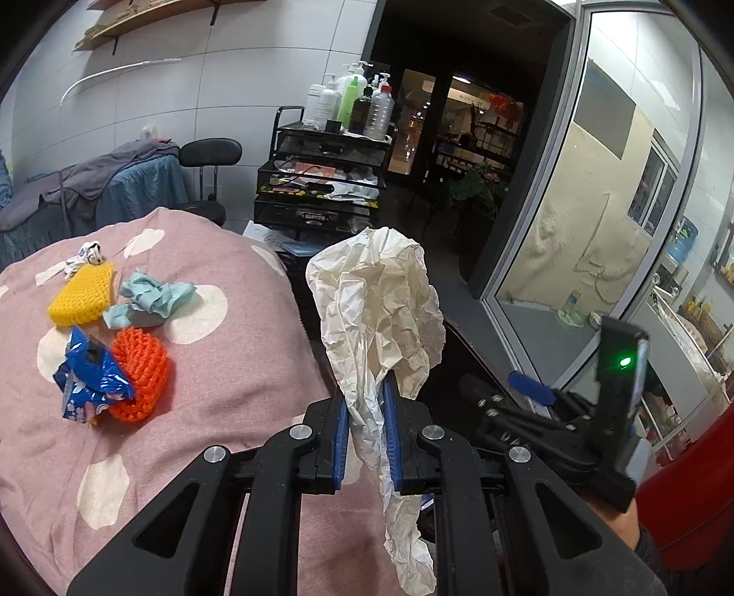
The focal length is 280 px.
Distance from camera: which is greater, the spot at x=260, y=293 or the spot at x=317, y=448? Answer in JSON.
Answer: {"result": "spot at x=260, y=293"}
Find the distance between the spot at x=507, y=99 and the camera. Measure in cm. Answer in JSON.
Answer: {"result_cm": 310.3}
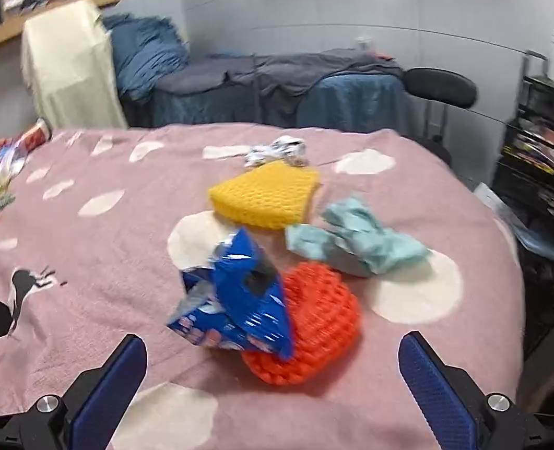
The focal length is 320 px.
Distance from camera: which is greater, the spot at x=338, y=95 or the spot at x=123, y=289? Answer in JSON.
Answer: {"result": "spot at x=338, y=95"}
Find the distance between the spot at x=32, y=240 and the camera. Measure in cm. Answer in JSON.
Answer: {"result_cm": 34.7}
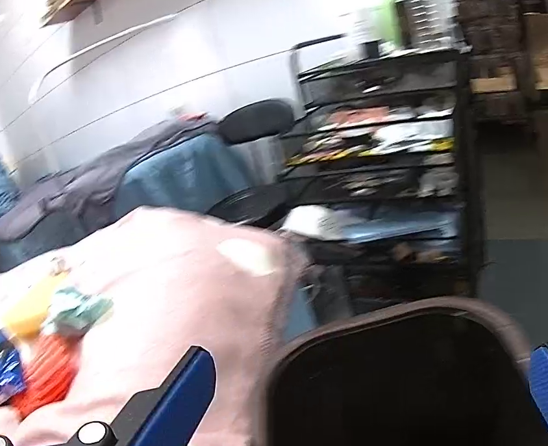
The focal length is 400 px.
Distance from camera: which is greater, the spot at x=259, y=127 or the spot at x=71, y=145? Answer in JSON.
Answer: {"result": "spot at x=71, y=145"}
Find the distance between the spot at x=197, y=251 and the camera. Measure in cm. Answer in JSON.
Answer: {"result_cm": 43.2}
